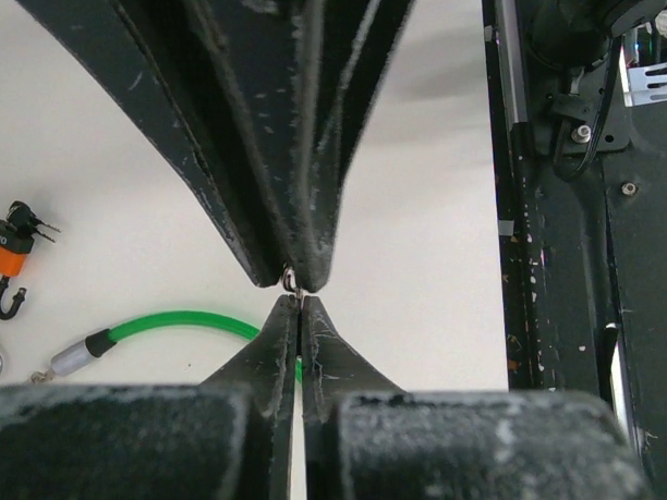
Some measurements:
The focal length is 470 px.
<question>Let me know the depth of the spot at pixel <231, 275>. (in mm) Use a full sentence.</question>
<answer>The camera is separated from the spot at pixel <231, 275> by 412 mm.</answer>
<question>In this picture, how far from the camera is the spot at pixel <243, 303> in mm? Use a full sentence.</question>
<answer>The camera depth at the spot at pixel <243, 303> is 406 mm.</answer>
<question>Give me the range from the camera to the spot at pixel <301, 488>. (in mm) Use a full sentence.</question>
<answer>The camera depth at the spot at pixel <301, 488> is 69 mm.</answer>
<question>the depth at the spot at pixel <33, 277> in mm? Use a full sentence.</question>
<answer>The camera depth at the spot at pixel <33, 277> is 438 mm.</answer>
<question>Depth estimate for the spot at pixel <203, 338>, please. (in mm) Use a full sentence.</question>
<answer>The distance between the lens and the spot at pixel <203, 338> is 406 mm.</answer>
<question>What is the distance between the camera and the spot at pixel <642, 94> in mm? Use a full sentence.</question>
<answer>Measured from the camera, the spot at pixel <642, 94> is 387 mm away.</answer>
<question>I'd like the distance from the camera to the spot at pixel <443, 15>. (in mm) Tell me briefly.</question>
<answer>The depth of the spot at pixel <443, 15> is 425 mm.</answer>
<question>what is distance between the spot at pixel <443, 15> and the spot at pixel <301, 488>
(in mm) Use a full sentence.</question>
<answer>The spot at pixel <443, 15> and the spot at pixel <301, 488> are 445 mm apart.</answer>
